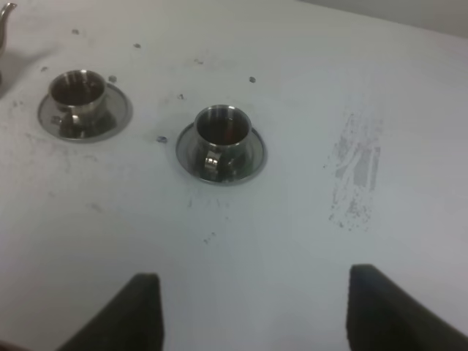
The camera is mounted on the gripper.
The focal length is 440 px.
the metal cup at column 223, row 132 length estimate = 8 cm.
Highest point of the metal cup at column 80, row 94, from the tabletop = 4 cm.
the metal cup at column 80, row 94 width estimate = 5 cm.
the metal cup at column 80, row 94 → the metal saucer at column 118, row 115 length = 4 cm.
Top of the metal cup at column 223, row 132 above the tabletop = 5 cm.
